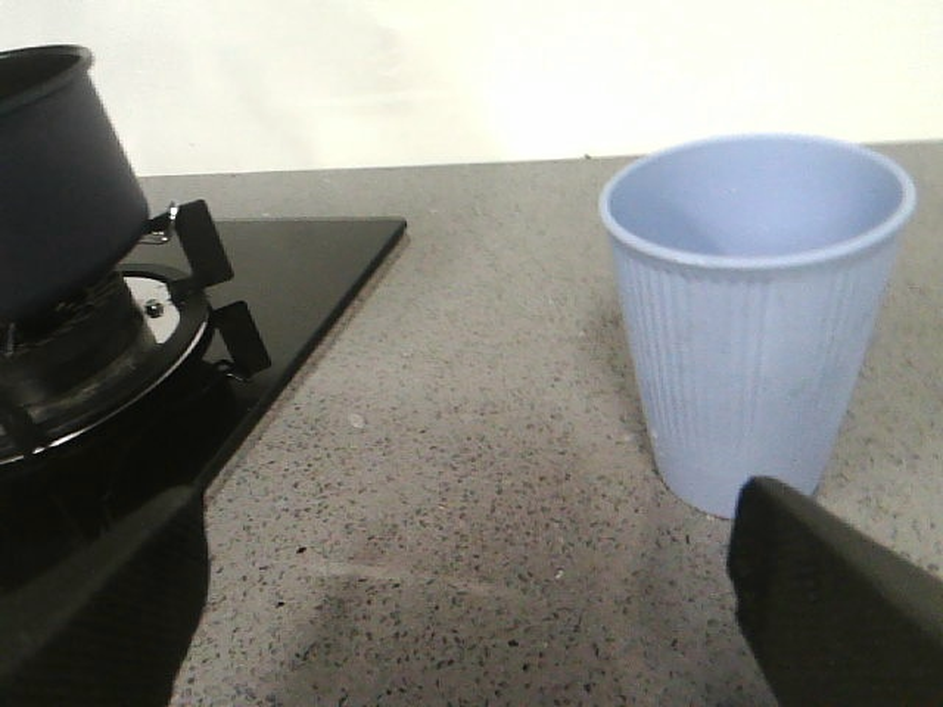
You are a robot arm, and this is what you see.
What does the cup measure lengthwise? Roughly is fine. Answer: Around 4 inches long.
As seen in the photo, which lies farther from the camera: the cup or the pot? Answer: That would be the pot.
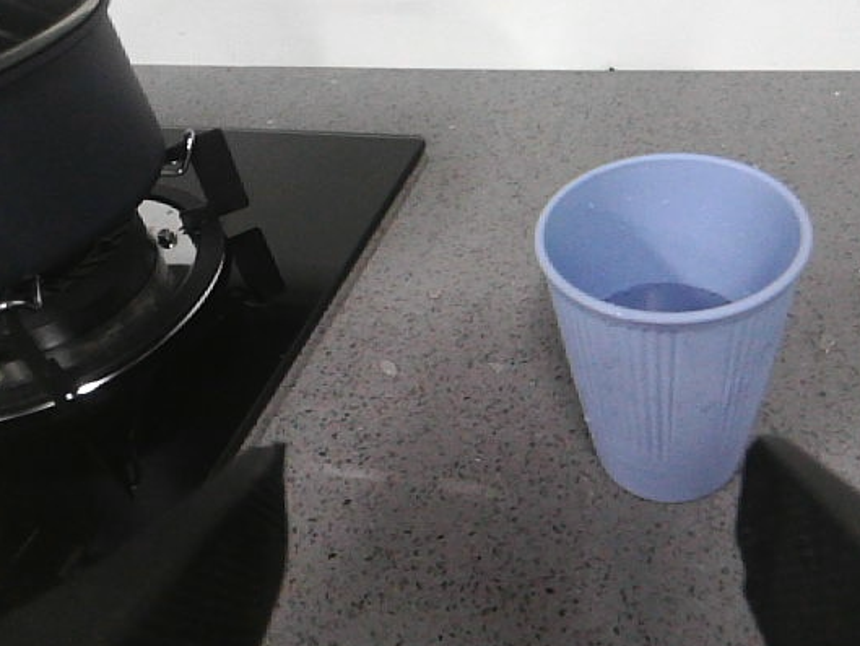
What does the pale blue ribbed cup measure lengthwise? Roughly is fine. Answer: Around 5 inches long.
